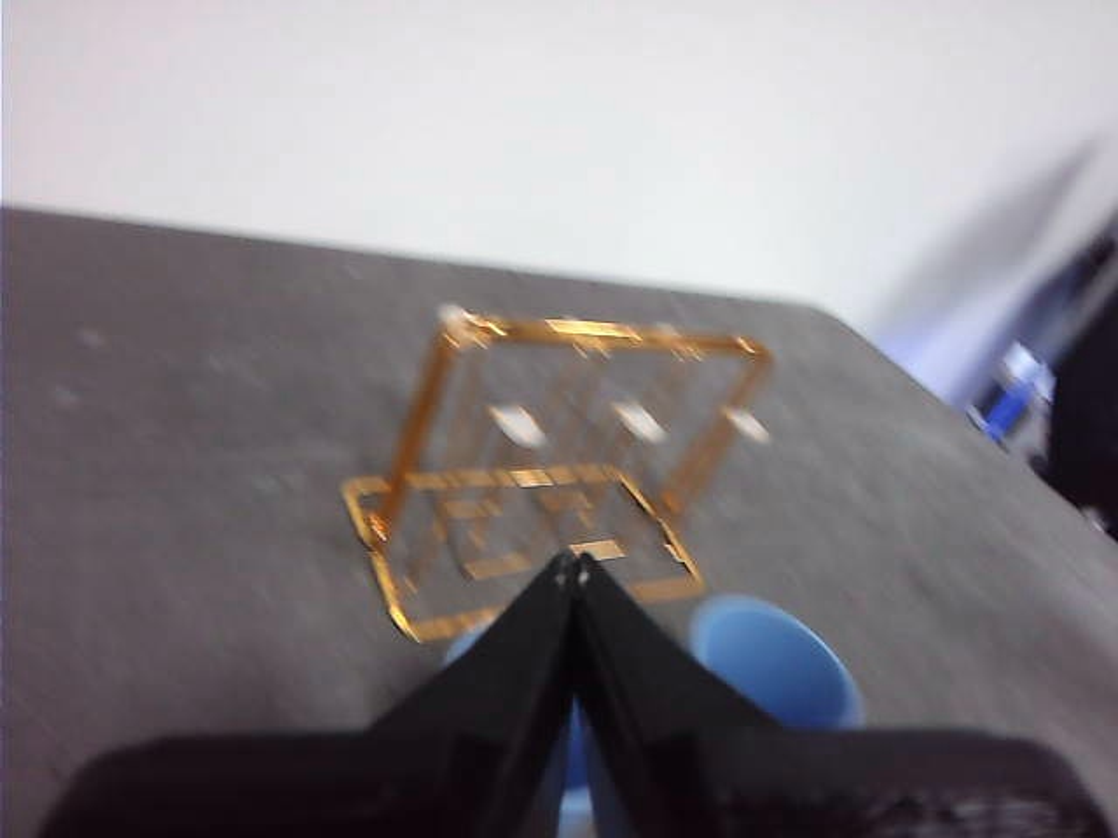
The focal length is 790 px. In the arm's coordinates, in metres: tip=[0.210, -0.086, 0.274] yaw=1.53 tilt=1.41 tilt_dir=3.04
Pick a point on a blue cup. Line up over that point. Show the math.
Blue cup: at (746, 641)
Spot straight below the gripper: below the image
Offset right in the image ≈ 0.159 m
Offset up in the image ≈ 0.199 m
Image right, in the arm's axes = (cos(yaw), sin(yaw)) = (cos(1.53), sin(1.53)) = (0.041, 0.999)
Image up, in the arm's axes = (-sin(yaw), cos(yaw)) = (-0.999, 0.041)
Move = offset right * image right + offset up * image up = 0.159 * (0.041, 0.999) + 0.199 * (-0.999, 0.041) = (-0.192, 0.167) m
Goal = tip + move = (0.210, -0.086) + (-0.192, 0.167) = (0.018, 0.081) m
Distance to move = sqrt((-0.192)^2 + 0.167^2) = 0.254 m
Lined up before moving (within 0.02 m)? 0.254 >= 0.02, so no
